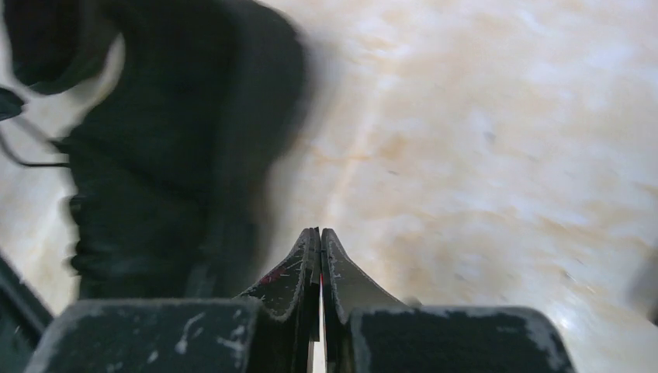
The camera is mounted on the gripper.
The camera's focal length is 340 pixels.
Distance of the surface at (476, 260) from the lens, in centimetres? 19.0
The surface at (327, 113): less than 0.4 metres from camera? Yes.
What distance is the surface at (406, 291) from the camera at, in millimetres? 203
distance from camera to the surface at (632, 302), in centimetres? 16.0
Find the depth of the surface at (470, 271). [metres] 0.190
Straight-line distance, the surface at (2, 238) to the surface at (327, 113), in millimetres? 432
